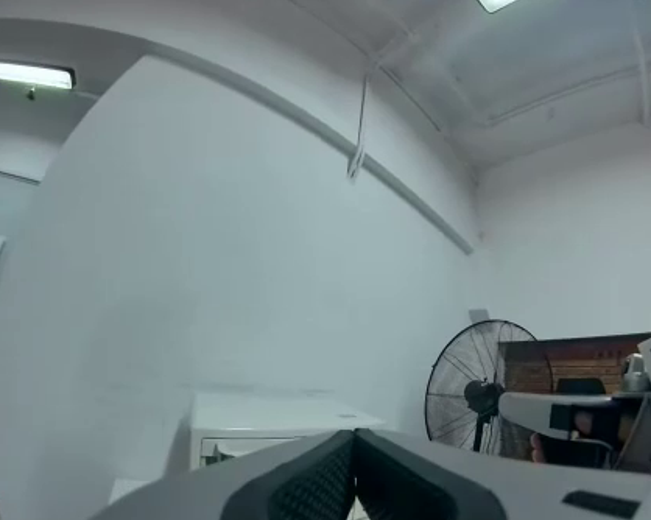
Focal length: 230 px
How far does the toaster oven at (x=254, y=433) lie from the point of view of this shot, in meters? Approximately 0.316 m.
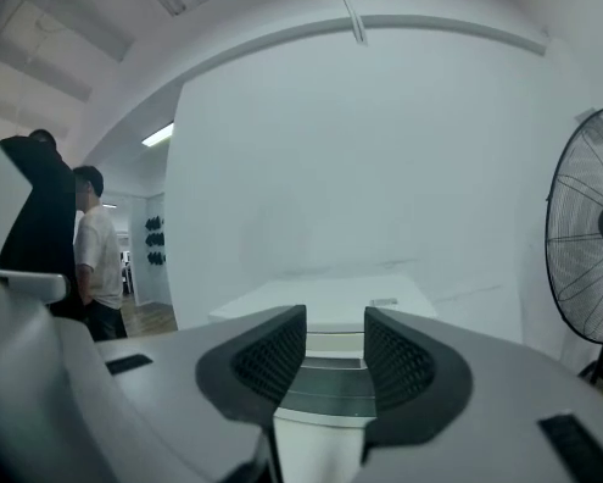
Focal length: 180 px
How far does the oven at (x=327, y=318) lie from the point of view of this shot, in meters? Approximately 0.277 m.
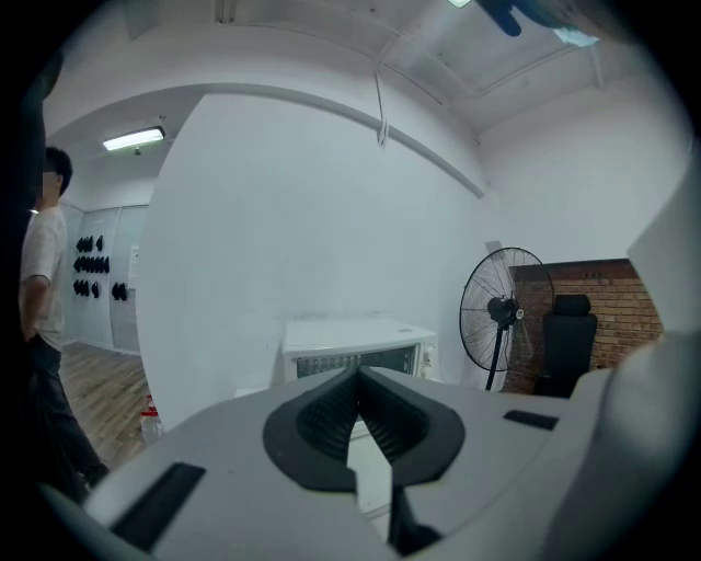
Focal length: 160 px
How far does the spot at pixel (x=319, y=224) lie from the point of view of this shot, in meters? Approximately 0.638 m.
